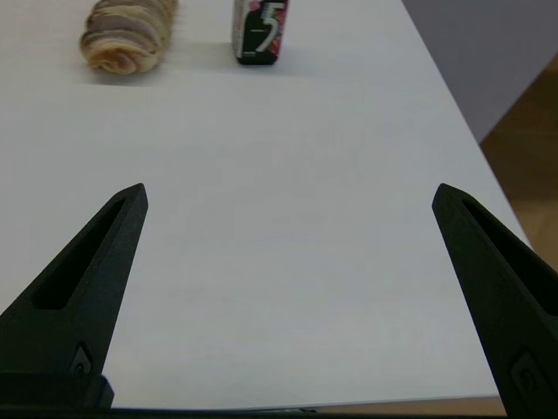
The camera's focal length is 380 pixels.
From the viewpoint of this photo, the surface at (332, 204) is 0.295 meters away.
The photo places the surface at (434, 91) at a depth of 0.418 meters.
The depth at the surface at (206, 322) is 0.221 meters.
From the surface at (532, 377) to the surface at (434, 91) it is 0.390 meters.
